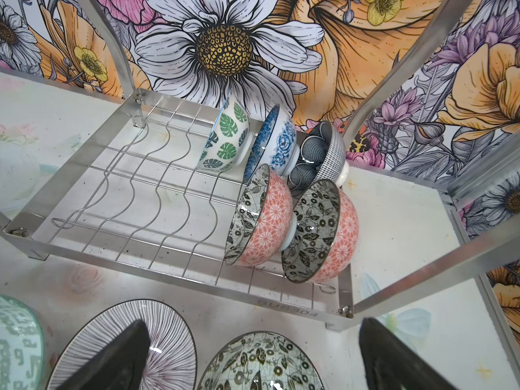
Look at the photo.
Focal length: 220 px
Q: What is the depth gap between the gripper fingertips and the leaf-patterned bowl at (x=229, y=141), along the approach direction only, in millimeters? Tell me briefly.
A: 229 millimeters.
Q: Which way should the end effector shift to line up with the leaf-patterned bowl at (x=229, y=141), left or right? Tell me briefly.
A: That's left.
